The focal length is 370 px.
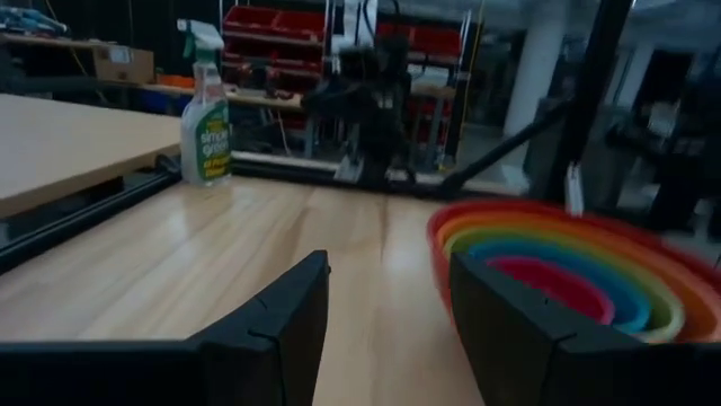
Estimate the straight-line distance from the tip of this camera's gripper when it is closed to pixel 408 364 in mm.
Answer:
255

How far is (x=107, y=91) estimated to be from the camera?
10.396 feet

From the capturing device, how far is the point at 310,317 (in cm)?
7.8

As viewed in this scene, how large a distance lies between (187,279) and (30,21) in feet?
14.43

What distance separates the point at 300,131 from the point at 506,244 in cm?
340.1

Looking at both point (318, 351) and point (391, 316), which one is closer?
point (318, 351)

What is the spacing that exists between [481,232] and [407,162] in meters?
0.39

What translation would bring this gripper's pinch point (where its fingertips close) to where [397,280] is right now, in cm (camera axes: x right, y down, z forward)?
(3.3, 7.4, 35.0)

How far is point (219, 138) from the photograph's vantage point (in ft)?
2.24

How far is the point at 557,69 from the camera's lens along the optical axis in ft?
15.30

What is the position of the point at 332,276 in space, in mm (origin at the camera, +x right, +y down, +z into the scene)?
(-37, 87, 452)

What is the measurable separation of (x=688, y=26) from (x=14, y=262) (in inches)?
195.53

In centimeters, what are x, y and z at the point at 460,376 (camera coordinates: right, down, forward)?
(8.7, 15.2, 32.4)

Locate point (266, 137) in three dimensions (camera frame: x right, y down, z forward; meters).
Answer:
(-0.954, -0.680, 3.592)

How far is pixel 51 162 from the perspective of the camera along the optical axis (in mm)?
595

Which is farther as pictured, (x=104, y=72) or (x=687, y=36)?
(x=687, y=36)

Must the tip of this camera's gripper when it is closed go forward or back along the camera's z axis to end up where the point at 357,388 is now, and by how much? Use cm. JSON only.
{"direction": "forward", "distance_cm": 19.1}

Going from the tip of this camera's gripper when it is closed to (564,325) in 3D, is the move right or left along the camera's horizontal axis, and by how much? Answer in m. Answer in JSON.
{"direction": "right", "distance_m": 0.026}

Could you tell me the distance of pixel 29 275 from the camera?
0.39m

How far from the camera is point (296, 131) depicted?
3.63 meters

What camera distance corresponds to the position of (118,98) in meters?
3.19

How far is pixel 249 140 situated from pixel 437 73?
191.4 cm

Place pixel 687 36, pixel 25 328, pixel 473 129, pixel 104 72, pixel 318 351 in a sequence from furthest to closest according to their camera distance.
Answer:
pixel 473 129 → pixel 687 36 → pixel 104 72 → pixel 25 328 → pixel 318 351

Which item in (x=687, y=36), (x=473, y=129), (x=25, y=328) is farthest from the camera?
(x=473, y=129)

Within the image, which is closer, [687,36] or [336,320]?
[336,320]

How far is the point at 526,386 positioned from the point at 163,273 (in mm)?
438

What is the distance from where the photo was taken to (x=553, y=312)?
0.226ft
